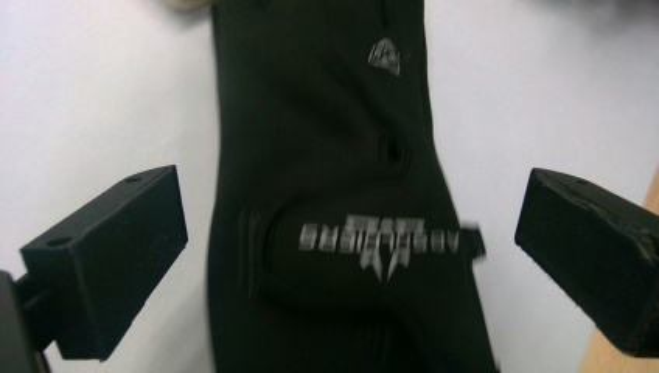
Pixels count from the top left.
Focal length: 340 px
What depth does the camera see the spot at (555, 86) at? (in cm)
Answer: Somewhere near 18.8 centimetres.
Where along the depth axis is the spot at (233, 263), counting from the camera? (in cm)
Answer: 12.4 centimetres from the camera.
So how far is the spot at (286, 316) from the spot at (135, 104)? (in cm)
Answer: Somewhere around 11.5 centimetres.
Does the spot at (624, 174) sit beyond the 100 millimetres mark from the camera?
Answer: yes
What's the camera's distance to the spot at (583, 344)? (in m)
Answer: Around 0.137 metres.
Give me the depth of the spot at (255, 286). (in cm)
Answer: I'd estimate 12.0 centimetres.
